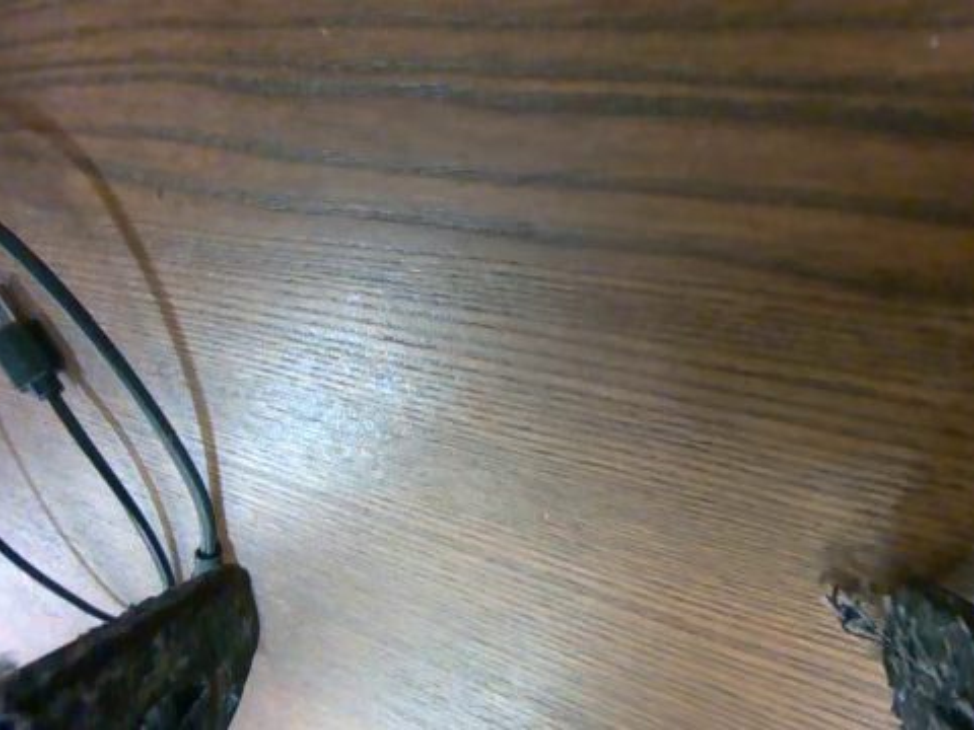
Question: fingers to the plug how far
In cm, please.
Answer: 19.9 cm.

